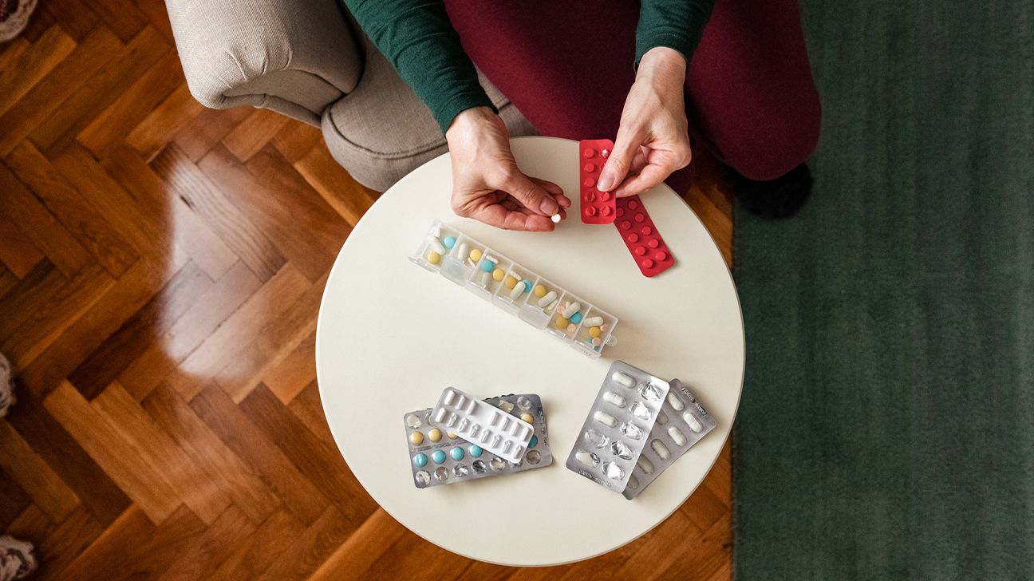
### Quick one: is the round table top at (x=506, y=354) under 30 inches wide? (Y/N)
Y.

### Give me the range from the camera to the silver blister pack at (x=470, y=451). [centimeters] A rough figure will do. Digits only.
78

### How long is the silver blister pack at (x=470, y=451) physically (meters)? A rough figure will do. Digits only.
0.12

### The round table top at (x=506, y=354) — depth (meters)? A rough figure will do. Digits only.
0.80

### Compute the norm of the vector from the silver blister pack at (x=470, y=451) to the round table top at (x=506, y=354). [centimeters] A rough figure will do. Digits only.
9

